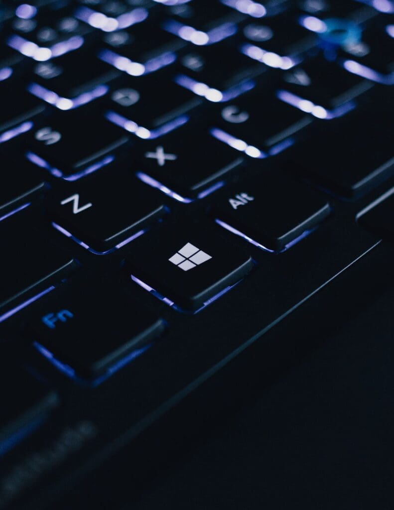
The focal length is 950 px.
- How big is the depth gap between the s key at pixel <74, 144> and the keycap at pixel <94, 327>? Answer in a sentence.
- In this image, the s key at pixel <74, 144> is behind the keycap at pixel <94, 327> by roughly 1.3 inches.
- distance the s key at pixel <74, 144> and the keycap at pixel <94, 327>
Answer in a sentence.
- As the crow flies, the s key at pixel <74, 144> to the keycap at pixel <94, 327> is 1.9 inches.
- How much distance separates the camera from the z key at pixel <106, 208>? Answer in a sentence.
- Seen from the camera, the z key at pixel <106, 208> lies at a depth of 6.7 inches.
- Which is nearer to the camera, would you say: the spot at <162, 87> or the spot at <202, 1>? Answer in a sentence.
- Of the spot at <162, 87> and the spot at <202, 1>, the camera is closer to the spot at <162, 87>.
- camera to the spot at <69, 123> distance pls
Answer in a sentence.
- The distance between the lens and the spot at <69, 123> is 7.6 inches.
